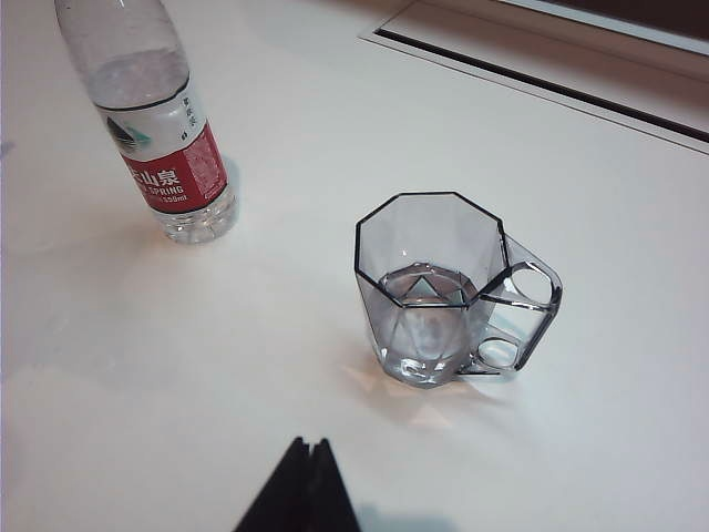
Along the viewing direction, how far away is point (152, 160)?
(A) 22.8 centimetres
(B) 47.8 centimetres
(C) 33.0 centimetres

C

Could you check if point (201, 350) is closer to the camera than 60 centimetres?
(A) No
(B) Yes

B

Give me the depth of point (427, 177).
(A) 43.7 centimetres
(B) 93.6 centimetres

A

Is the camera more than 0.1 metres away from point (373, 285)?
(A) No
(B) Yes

B

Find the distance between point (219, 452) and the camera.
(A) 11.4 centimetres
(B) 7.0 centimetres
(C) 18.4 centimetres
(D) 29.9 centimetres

D

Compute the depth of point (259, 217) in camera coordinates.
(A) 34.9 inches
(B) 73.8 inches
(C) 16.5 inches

C

